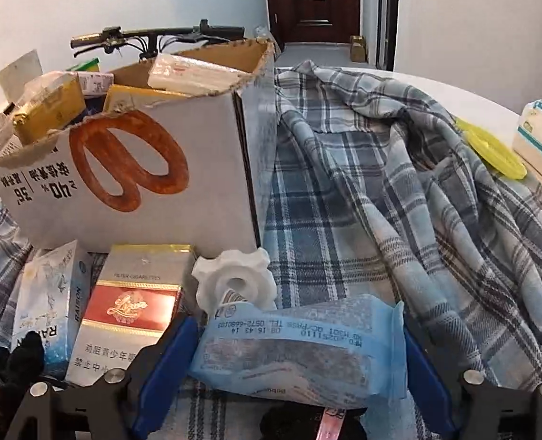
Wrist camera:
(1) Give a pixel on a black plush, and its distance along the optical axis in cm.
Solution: Black plush not found
(2) depth of the surface at (x=354, y=24)
Solution: 312.7cm
(3) Point to the white plastic knob.
Solution: (x=235, y=282)
(4) Work out how far the open cardboard box at pixel (x=135, y=188) is from the camera's viewpoint.
Solution: 13.6cm
(5) Find the real distance, not the image one, between the surface at (x=168, y=216) and the blue-and-white plaid cloth at pixel (x=387, y=188).
Solution: 13.8cm
